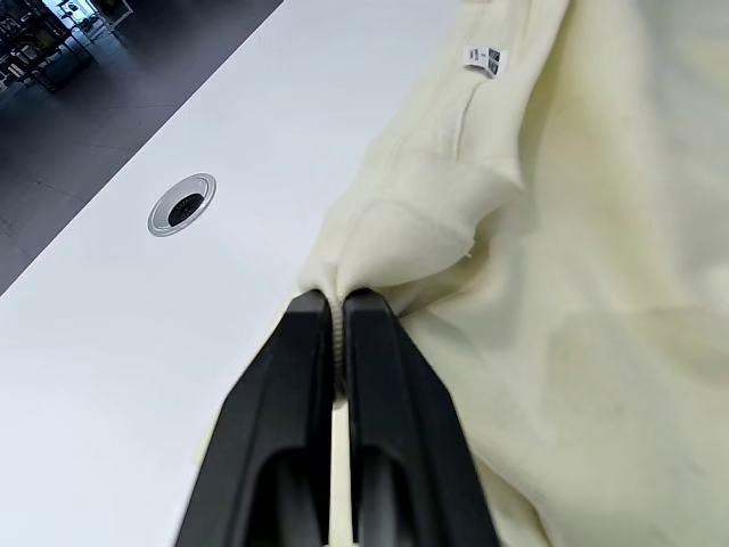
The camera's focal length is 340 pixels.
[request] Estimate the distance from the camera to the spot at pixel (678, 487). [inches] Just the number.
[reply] 3.7
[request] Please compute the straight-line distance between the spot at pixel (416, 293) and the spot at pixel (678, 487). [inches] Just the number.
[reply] 3.5
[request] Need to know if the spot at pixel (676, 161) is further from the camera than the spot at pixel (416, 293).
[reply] yes
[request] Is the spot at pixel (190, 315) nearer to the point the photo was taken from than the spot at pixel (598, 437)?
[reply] no
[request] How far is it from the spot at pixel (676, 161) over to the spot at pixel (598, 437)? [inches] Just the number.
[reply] 4.2
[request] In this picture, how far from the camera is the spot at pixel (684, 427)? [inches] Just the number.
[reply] 3.9
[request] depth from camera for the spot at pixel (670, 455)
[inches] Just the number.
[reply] 3.8
